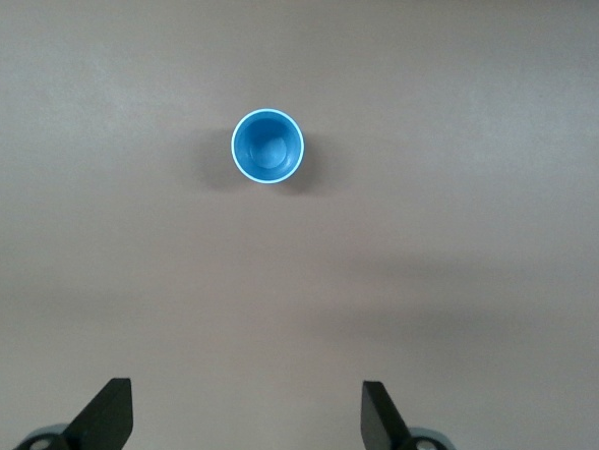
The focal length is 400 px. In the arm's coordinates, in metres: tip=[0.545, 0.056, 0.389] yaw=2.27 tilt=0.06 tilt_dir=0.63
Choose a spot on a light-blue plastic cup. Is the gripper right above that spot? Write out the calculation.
Light-blue plastic cup: at (267, 147)
Where the gripper would land: (266, 240)
Error right in the picture ≈ 0.005 m
Error up in the picture ≈ 0.125 m
Picture right, in the arm's axes = (cos(yaw), sin(yaw)) = (cos(2.27), sin(2.27)) = (-0.644, 0.765)
Picture up, in the arm's axes = (-sin(yaw), cos(yaw)) = (-0.765, -0.644)
Move = error right · picture right + error up · picture up = 0.005 · (-0.644, 0.765) + 0.125 · (-0.765, -0.644) = (-0.099, -0.077) m
Goal = tip + move = (0.545, 0.056) + (-0.099, -0.077) = (0.446, -0.021) m
Length of the move = √((-0.099)² + (-0.077)²) = 0.125 m
Lined up (within 0.02 m)? 0.125 ≥ 0.02, so no
